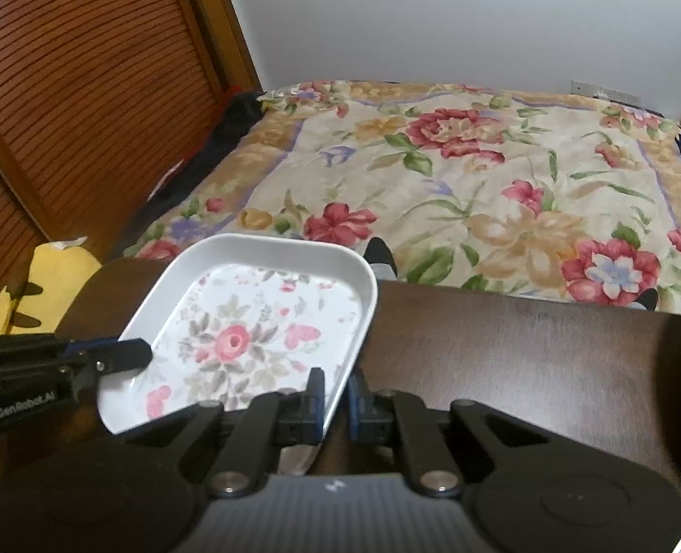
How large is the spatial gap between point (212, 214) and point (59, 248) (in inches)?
13.47

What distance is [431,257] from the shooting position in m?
0.58

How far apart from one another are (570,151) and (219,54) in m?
1.05

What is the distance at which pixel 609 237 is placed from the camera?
1.722ft

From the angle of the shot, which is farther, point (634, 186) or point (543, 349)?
point (634, 186)

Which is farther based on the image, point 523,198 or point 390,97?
point 390,97

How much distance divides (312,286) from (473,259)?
435mm

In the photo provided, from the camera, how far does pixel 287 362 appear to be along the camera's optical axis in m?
0.17

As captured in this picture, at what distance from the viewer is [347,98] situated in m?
1.05

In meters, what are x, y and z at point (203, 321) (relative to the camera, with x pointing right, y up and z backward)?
(-0.081, -0.026, -0.199)

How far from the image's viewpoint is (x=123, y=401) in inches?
6.61

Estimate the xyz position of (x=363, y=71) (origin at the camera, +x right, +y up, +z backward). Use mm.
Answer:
(128, 1130, -1733)

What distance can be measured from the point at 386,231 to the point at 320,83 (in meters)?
0.78

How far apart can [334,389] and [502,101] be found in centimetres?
108.5

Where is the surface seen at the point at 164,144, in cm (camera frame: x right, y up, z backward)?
(-48.5, 37.1, -85.9)

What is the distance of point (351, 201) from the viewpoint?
28.15 inches

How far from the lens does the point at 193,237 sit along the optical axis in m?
0.69

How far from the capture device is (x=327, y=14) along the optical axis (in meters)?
1.50

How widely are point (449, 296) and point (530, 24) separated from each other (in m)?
1.81

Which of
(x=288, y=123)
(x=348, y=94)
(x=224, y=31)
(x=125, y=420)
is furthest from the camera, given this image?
(x=224, y=31)

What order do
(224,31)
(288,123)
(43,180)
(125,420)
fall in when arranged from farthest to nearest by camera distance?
(224,31) > (288,123) > (43,180) > (125,420)

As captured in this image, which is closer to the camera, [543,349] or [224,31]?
[543,349]

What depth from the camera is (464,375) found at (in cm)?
16.3
